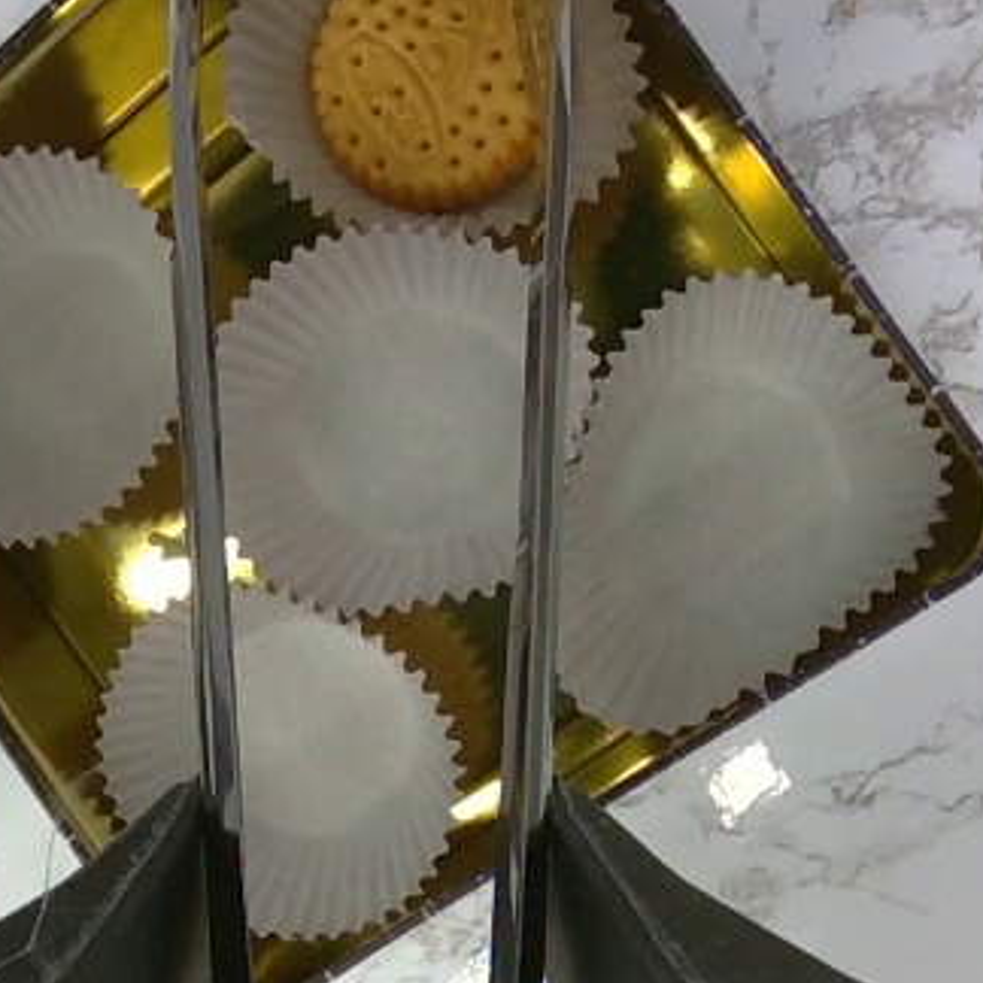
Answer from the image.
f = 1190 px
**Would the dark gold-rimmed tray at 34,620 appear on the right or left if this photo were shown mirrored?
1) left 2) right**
2

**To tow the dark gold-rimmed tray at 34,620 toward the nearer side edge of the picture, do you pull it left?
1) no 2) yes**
2

